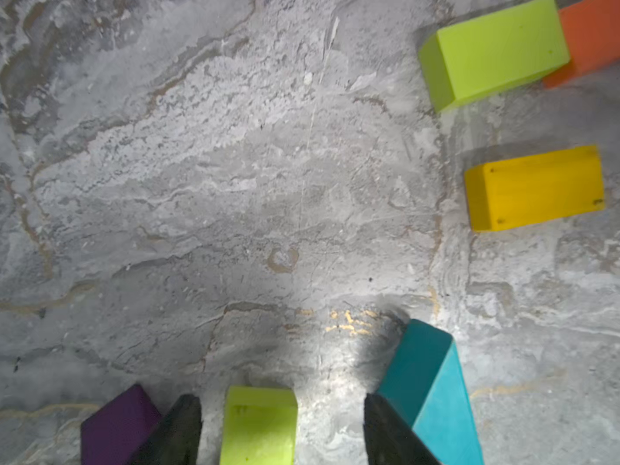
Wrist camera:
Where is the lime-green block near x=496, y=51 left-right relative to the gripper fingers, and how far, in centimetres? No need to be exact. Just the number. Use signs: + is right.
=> 9
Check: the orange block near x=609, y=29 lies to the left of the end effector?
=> no
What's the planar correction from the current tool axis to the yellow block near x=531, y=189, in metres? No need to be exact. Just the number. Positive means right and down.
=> 0.11, -0.05
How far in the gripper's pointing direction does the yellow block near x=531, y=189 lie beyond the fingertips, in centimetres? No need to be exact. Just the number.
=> 6
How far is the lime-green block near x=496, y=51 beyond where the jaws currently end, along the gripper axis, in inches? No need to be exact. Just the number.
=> 4
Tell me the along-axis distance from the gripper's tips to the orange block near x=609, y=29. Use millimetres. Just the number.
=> 100
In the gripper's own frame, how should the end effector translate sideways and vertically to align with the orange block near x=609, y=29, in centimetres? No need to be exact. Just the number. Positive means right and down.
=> 15, -11
